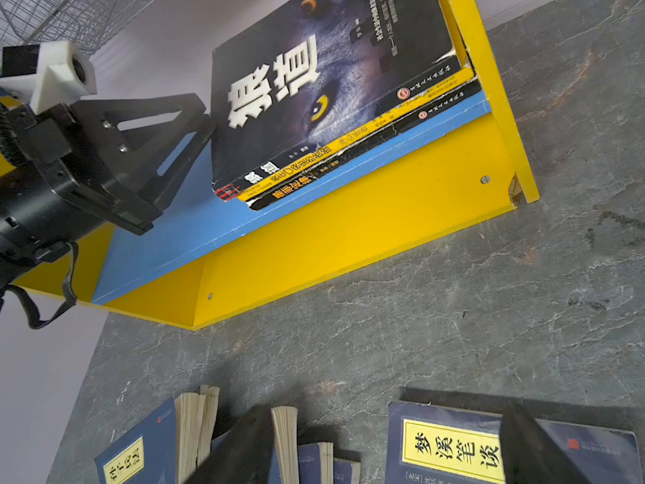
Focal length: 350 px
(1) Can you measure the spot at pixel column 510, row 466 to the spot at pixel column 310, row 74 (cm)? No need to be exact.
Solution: 26cm
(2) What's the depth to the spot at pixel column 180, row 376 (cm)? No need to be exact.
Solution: 56cm
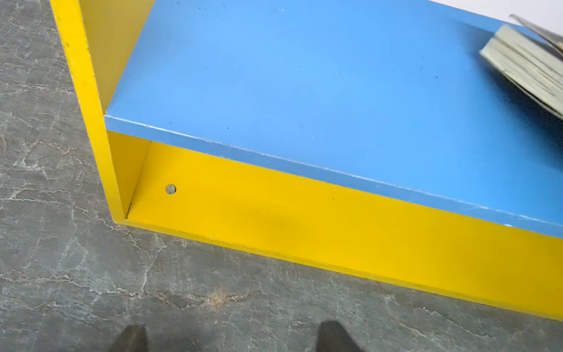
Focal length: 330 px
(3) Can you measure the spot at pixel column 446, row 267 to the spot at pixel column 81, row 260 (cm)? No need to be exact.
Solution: 33cm
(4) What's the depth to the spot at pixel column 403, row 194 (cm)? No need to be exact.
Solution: 21cm
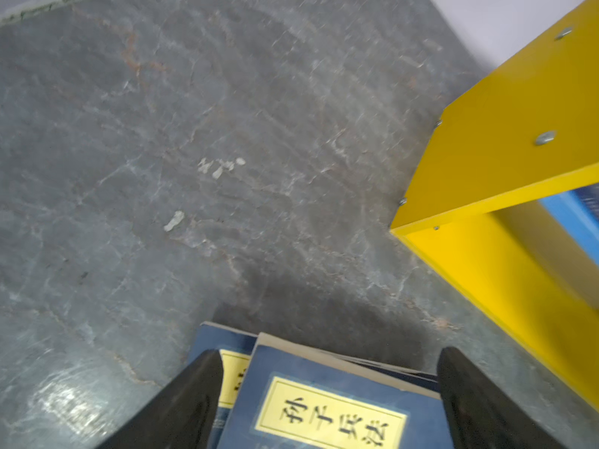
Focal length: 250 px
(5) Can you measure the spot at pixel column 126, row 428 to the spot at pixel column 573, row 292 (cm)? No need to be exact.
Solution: 52cm
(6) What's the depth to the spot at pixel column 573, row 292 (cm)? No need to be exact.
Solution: 33cm
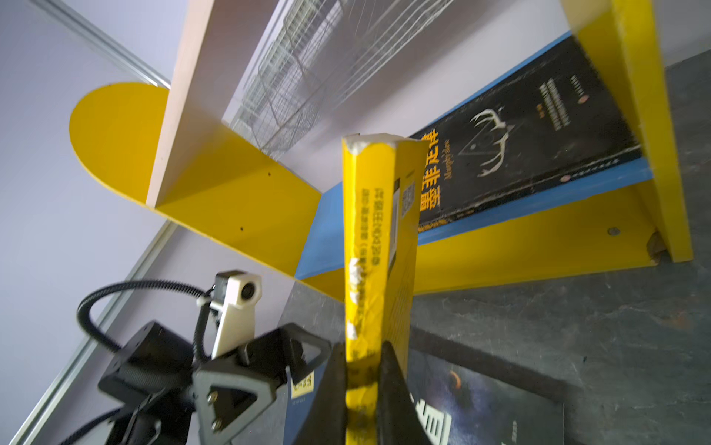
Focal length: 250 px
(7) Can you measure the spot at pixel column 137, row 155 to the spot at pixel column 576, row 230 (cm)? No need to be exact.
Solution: 61cm
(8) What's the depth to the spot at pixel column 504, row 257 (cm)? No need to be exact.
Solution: 34cm
